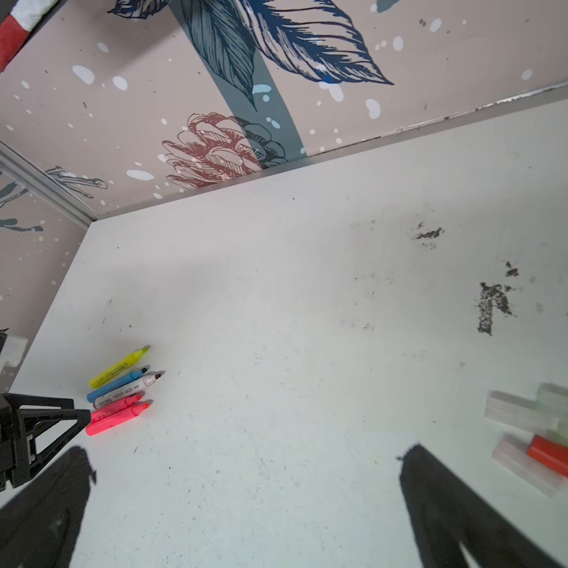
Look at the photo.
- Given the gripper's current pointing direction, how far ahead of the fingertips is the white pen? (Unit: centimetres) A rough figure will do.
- About 29 cm.
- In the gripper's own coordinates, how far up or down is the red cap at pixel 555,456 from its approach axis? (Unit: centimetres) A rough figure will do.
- 11 cm down.
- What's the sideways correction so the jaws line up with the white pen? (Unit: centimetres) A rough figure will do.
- 14 cm left.
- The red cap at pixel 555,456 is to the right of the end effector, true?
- Yes.
